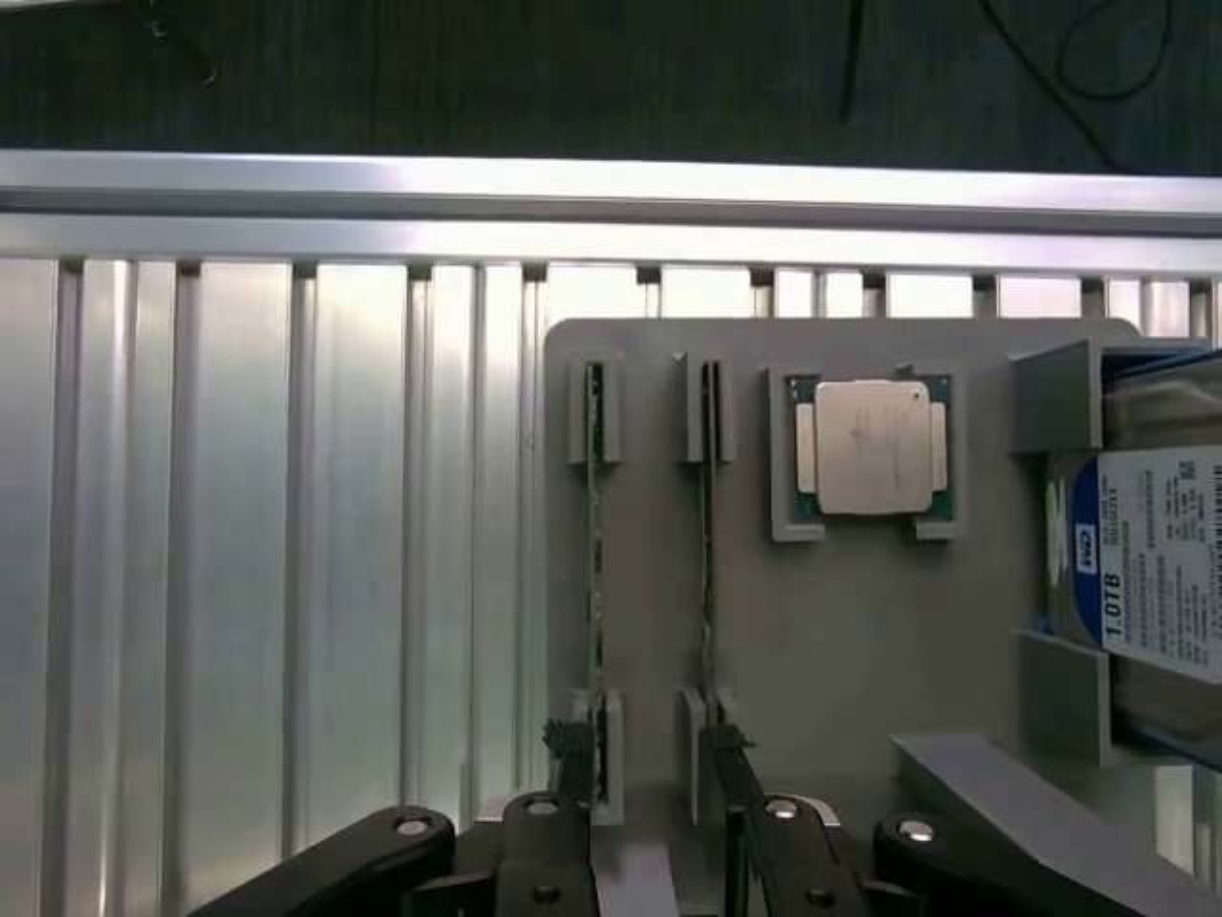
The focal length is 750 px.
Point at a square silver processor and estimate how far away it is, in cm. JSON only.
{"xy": [881, 438], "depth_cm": 24.1}
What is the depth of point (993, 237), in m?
0.268
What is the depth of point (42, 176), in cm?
25.4
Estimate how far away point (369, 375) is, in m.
0.259
